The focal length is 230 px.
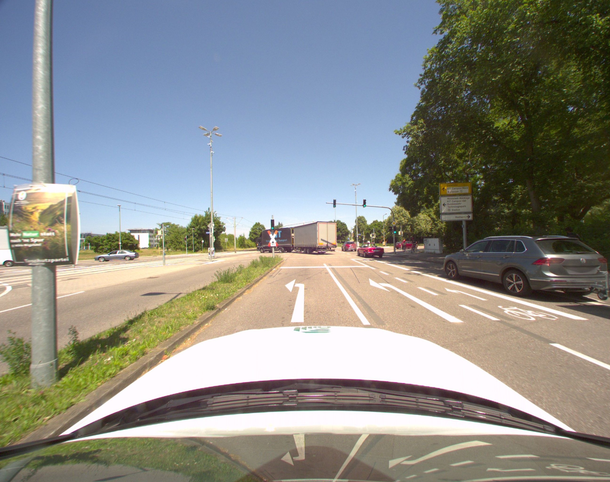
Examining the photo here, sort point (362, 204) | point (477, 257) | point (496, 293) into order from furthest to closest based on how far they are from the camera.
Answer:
point (362, 204) > point (477, 257) > point (496, 293)

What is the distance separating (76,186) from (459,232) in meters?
22.4

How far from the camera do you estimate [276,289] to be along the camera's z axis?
7.24m

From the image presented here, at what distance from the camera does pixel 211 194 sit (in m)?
25.3

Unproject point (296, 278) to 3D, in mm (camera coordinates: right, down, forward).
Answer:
(-537, 1594, 9612)

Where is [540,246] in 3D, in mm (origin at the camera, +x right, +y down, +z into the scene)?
(5779, 170, 5710)

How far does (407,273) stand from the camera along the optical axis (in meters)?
10.7

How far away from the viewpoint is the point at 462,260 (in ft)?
26.9

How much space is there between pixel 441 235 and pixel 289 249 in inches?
863

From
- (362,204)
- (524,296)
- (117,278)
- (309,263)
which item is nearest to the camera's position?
(524,296)

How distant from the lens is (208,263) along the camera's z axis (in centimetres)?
1976

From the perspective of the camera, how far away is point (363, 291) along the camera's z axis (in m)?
6.87

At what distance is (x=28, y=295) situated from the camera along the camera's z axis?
304 inches

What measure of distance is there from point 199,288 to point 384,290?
20.6ft

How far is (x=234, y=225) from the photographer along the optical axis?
46.5 meters

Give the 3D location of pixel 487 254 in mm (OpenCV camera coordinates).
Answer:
(5648, 459, 7216)

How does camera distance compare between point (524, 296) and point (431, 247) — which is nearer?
point (524, 296)

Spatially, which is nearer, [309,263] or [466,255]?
[466,255]

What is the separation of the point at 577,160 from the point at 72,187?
52.4 ft

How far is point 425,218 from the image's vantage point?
61086mm

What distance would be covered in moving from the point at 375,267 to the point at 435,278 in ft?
13.1

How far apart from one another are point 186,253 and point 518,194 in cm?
4555
